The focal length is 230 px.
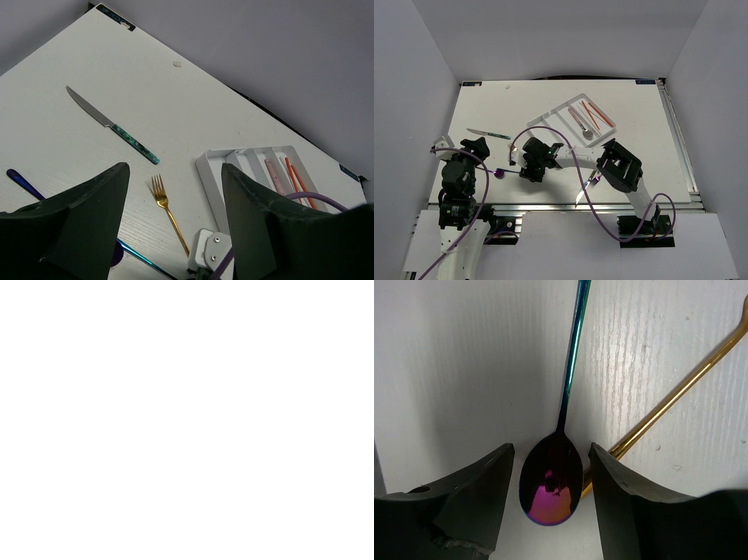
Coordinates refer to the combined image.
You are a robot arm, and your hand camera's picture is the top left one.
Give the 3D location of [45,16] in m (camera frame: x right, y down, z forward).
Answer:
(-0.295, -0.271, 0.487)

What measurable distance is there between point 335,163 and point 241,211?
935 millimetres

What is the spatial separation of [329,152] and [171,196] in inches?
29.28

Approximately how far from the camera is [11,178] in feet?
1.08

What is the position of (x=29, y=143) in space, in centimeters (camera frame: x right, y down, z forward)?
(-24.7, 0.2, 36.5)

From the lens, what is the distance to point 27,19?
0.44m

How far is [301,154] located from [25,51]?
812 millimetres

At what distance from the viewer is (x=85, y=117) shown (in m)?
0.44

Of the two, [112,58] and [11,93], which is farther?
[112,58]

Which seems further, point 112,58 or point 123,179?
point 112,58

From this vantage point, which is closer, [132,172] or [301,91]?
[132,172]

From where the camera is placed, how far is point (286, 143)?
750 millimetres

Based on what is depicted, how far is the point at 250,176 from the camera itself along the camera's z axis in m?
0.58

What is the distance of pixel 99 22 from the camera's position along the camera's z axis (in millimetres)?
591

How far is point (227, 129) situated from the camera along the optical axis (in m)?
0.63

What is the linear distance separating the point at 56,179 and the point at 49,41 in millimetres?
316

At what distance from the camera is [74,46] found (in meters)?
0.51
